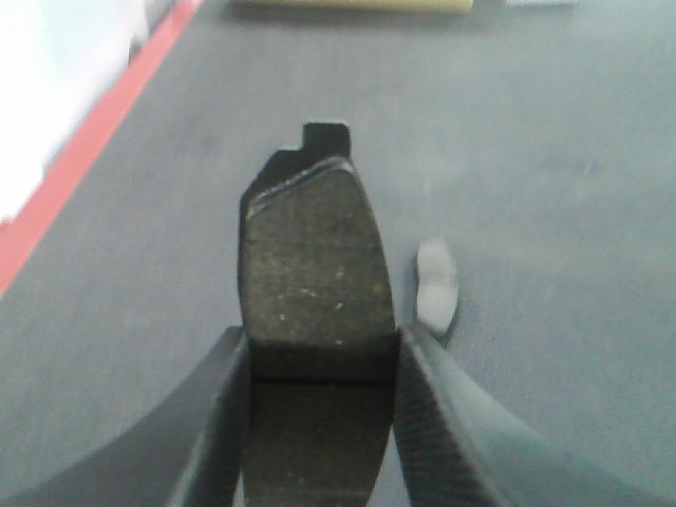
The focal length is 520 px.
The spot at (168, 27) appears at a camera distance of 0.876 m.
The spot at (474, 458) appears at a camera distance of 0.071 m.
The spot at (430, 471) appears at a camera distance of 0.090 m.
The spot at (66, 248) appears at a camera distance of 0.476 m.
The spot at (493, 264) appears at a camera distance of 0.463 m.
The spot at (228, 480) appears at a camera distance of 0.091 m.
